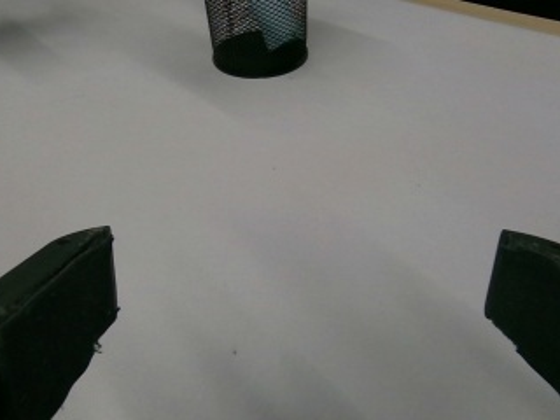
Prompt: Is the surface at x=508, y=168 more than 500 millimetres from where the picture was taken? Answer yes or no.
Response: no

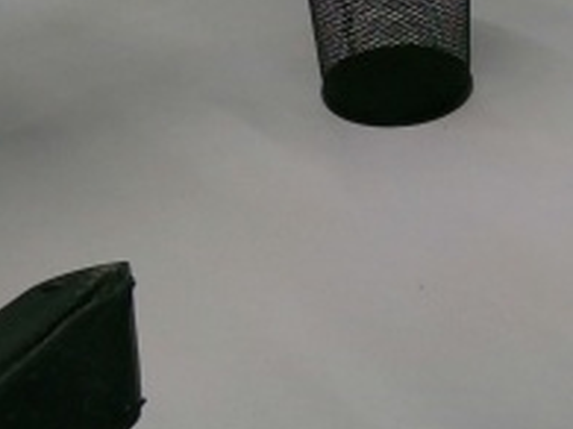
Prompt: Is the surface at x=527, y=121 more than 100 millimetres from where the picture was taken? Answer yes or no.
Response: yes

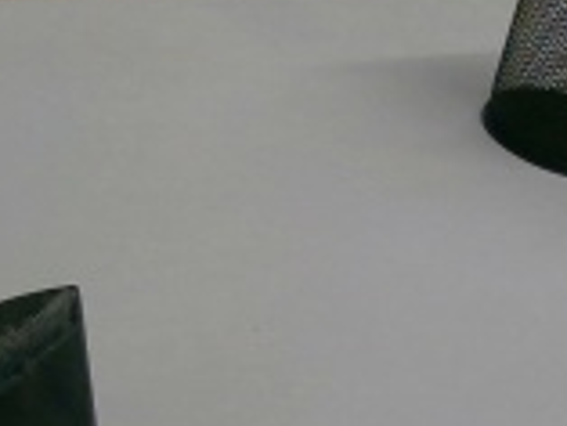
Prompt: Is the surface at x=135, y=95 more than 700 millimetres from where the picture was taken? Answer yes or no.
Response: no

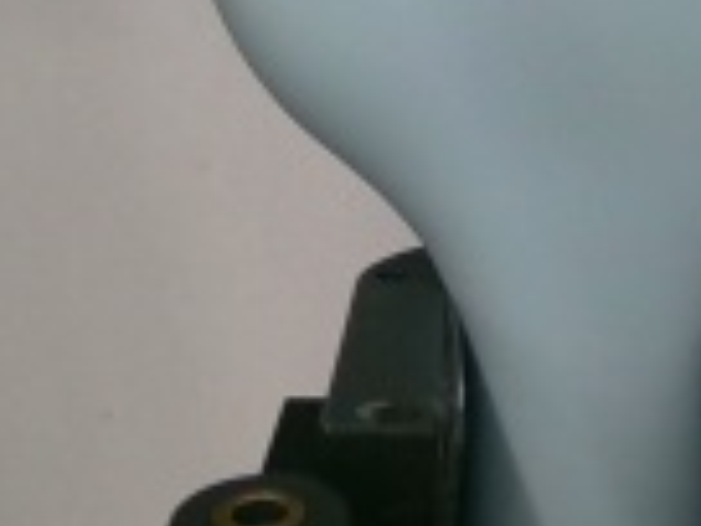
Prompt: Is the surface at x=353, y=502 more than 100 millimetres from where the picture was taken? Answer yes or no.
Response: no

